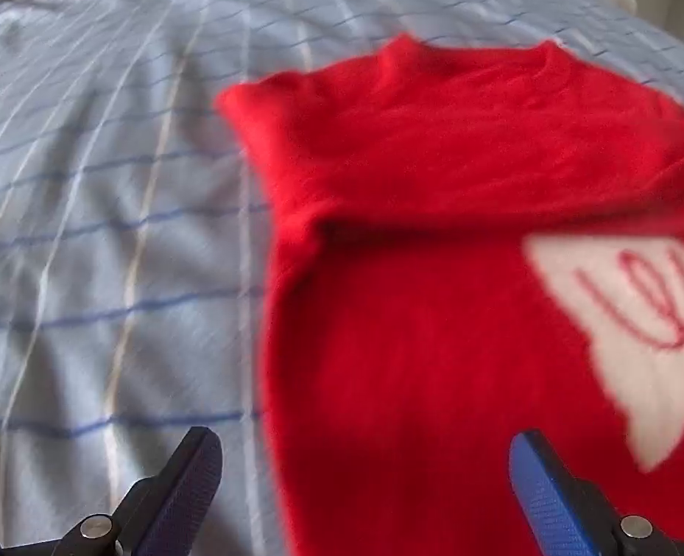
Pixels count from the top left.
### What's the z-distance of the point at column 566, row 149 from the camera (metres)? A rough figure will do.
About 0.23 metres.

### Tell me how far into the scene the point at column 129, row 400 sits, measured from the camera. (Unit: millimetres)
144 millimetres or so.

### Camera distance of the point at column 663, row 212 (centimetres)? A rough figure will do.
Approximately 21 centimetres.

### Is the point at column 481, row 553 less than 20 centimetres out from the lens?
Yep

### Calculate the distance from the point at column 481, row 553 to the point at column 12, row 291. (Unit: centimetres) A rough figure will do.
Straight line: 22 centimetres.

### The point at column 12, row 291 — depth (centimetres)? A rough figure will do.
I'd say 18 centimetres.

